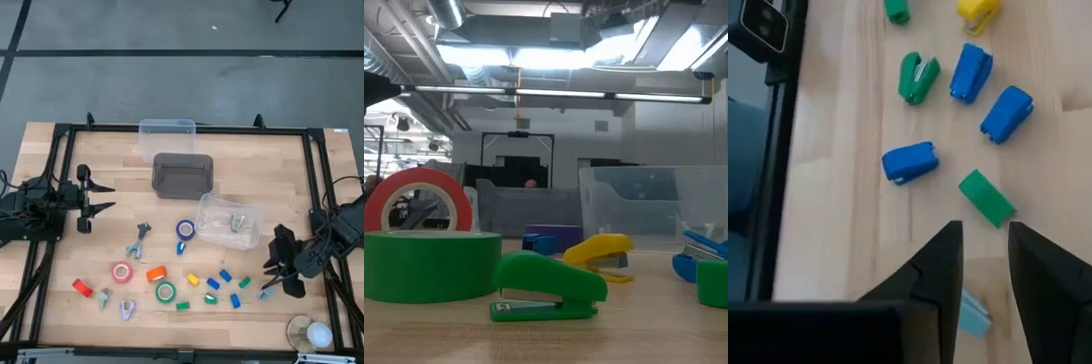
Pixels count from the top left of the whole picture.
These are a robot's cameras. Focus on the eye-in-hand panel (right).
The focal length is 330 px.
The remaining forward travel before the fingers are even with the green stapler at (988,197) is 4 in.
